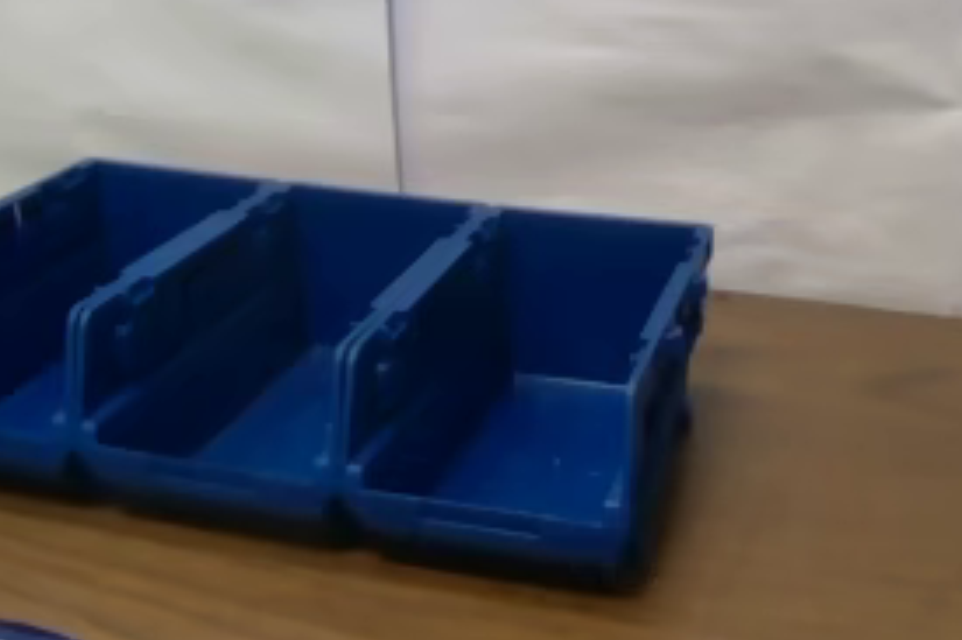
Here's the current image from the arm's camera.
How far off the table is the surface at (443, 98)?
9.5 centimetres.
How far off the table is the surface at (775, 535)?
0.0 centimetres.
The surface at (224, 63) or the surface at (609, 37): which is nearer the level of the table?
The surface at (224, 63).
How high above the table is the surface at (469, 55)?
11.7 centimetres.
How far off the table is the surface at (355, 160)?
5.7 centimetres.
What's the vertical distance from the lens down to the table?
24.8 centimetres.
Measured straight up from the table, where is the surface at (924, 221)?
5.9 centimetres.
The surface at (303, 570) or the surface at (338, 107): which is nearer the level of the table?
The surface at (303, 570).
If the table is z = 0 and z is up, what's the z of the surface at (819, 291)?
1.5 centimetres.
